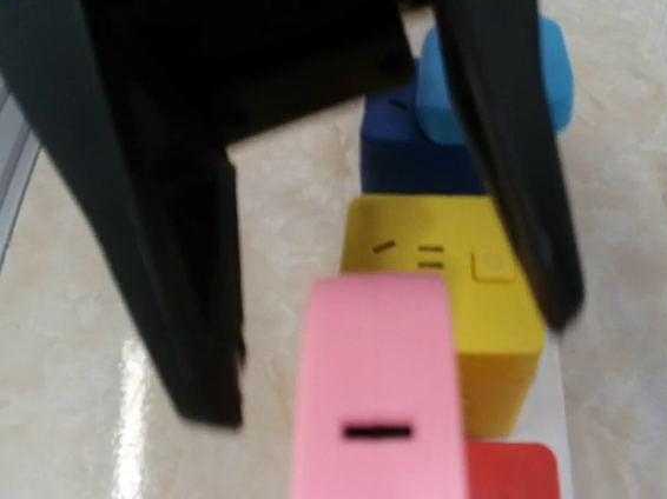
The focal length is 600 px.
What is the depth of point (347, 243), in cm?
18.2
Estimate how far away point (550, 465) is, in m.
0.13
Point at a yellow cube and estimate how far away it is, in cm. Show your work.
Position in the image: (451, 237)
Opposite edges: (386, 195), (529, 384)
Size in the image = √((529 − 386)² + (384 − 195)²) = 237 px
Actual size ≈ 7.4 cm
Distance from the camera = focal length × actual size ÷ size in the image = 600 × 7.4 ÷ 237 = 18.7 cm
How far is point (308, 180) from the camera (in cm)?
32.8
